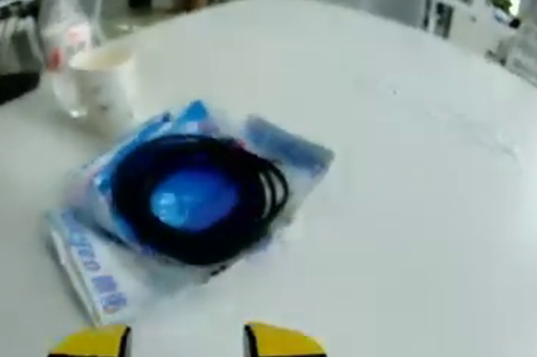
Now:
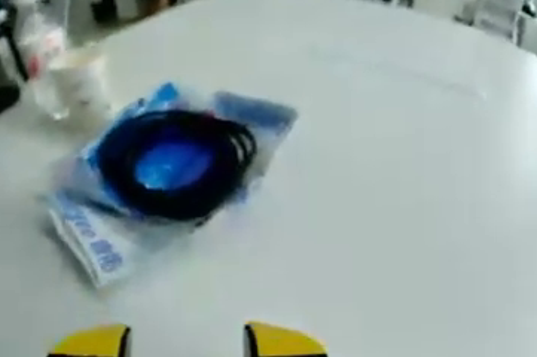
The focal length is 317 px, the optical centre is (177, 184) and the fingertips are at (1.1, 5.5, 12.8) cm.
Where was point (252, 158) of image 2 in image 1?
[282, 206]
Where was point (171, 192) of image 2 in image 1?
[189, 231]
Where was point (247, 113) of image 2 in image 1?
[280, 148]
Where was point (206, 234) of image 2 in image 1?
[221, 280]
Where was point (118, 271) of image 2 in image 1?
[121, 312]
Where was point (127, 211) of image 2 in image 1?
[137, 247]
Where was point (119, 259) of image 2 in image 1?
[124, 300]
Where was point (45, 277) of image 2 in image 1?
[42, 301]
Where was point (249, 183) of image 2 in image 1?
[273, 232]
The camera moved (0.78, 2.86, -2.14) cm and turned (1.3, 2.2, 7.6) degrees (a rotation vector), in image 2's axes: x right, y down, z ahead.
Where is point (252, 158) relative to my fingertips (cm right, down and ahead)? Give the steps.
In image 1: (282, 206)
Lens distortion: small
With the camera's turn undone = (282, 206) rotated by (-1.3, -2.2, -7.6) degrees = (271, 200)
Parallax in y = 200 - 158 = 42 px
Pixels from centre = 200 - 184 = 16 px
Depth = (focal length * move down - pixels from centre * move ahead) / parallax = (317 * 2.86 - 16 * (-2.14)) / 42 = (906.62 - (-34.24)) / 42 = 940.86 / 42 = 22.4 cm
Right of the camera = (x - centre x) * depth / focal length = (252 - 177) * 22.4 / 317 = 5.3 cm
Down from the camera = (y - centre y) * depth / focal length = (158 - 184) * 22.4 / 317 = -1.8 cm
Offset = (right, down, depth) - fingertips = (5.3, -1.8, 22.4) - (1.1, 5.5, 12.8) = (4.2, -7.3, 9.6) cm
If I closed now, would that point be between the fingertips? no
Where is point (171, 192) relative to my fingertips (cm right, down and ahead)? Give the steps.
In image 1: (189, 231)
Lens distortion: small
With the camera's turn undone = (189, 231) rotated by (-1.3, -2.2, -7.6) degrees = (183, 237)
Parallax in y = 237 - 192 = 45 px
Pixels from centre = 237 - 184 = 53 px
Depth = (focal length * move down - pixels from centre * move ahead) / parallax = (317 * 2.86 - 53 * (-2.14)) / 45 = (906.62 - (-113.42)) / 45 = 1020.04 / 45 = 22.7 cm
Right of the camera = (x - centre x) * depth / focal length = (171 - 177) * 22.7 / 317 = -0.4 cm
Down from the camera = (y - centre y) * depth / focal length = (192 - 184) * 22.7 / 317 = 0.6 cm
Offset = (right, down, depth) - fingertips = (-0.4, 0.6, 22.7) - (1.1, 5.5, 12.8) = (-1.5, -4.9, 9.9) cm
If I closed now, would that point be between the fingertips? no
